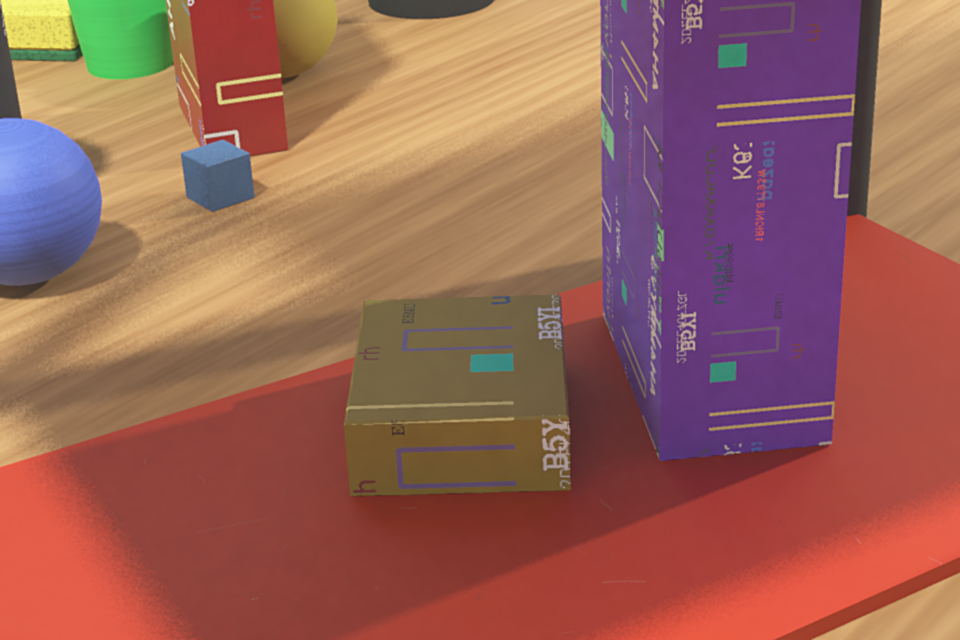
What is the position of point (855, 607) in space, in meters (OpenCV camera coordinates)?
(0.105, 0.080, 0.471)

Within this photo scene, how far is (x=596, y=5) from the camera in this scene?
3.226 feet

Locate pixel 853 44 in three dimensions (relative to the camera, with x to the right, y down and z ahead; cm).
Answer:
(10.6, -7.8, 47.9)

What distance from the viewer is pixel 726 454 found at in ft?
1.771

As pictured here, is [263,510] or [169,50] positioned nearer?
[263,510]

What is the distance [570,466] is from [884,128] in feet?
1.097

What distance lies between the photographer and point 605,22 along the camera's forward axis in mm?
565

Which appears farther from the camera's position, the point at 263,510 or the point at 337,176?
the point at 337,176

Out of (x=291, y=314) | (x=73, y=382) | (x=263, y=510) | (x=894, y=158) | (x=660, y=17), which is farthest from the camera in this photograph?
(x=894, y=158)

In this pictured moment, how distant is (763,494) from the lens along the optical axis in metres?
0.519

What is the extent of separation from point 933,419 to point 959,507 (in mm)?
51

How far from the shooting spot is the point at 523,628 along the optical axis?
1.530 feet

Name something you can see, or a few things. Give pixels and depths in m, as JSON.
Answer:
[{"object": "block", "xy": [217, 175], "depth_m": 0.737}]

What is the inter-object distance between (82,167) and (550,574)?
285 millimetres

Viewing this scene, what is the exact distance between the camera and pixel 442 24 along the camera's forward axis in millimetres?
964

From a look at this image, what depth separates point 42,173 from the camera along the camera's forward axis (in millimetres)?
649

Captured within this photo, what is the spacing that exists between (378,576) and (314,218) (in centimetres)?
27.2

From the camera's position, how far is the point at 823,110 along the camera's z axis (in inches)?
19.20
